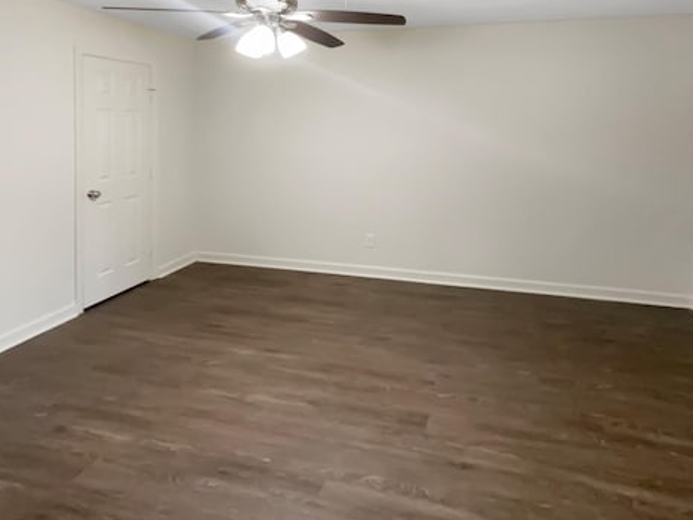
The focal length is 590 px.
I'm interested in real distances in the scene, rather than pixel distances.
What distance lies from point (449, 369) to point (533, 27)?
118 inches

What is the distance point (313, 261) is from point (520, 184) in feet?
6.96

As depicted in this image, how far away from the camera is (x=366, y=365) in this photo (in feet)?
11.7

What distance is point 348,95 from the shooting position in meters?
5.43

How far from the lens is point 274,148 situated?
5789 millimetres

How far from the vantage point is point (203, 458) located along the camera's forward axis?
2.58 m

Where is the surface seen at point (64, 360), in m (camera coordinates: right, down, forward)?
(-1.71, 0.61, 3.68)

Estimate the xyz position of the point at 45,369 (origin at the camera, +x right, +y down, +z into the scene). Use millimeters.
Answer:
(-1761, 644, 3559)

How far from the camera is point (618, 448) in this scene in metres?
2.56

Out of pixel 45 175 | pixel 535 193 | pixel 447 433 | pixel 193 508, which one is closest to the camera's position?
pixel 193 508

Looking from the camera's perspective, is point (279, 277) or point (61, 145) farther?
point (279, 277)

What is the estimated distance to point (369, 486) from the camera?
7.68ft

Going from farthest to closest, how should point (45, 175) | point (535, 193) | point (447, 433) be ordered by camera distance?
point (535, 193), point (45, 175), point (447, 433)

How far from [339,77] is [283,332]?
257cm

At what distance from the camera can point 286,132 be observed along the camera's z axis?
5.72 m

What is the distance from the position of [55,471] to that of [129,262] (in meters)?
2.93

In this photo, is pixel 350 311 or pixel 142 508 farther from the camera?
pixel 350 311

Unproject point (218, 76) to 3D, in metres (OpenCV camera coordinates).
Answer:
(-1.25, -1.80, 5.86)

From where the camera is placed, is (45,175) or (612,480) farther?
(45,175)

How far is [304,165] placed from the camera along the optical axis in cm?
570

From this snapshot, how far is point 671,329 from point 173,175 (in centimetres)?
451

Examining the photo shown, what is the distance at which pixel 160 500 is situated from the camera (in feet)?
7.51

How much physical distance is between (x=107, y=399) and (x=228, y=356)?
0.78 meters
